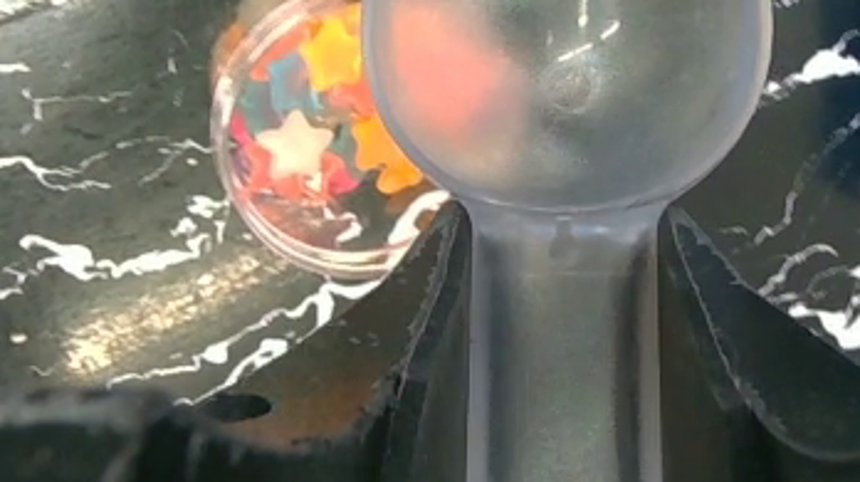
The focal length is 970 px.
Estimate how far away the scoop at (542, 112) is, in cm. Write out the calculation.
True span ~ 5.2 cm
Edges: (381, 112), (750, 112)
Span in the image = 750 - 381 = 369 px
Distance = focal length * true span / span in the image = 970 * 5.2 / 369 = 13.7 cm
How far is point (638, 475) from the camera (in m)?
0.129
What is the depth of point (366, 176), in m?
0.313
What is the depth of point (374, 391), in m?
0.079
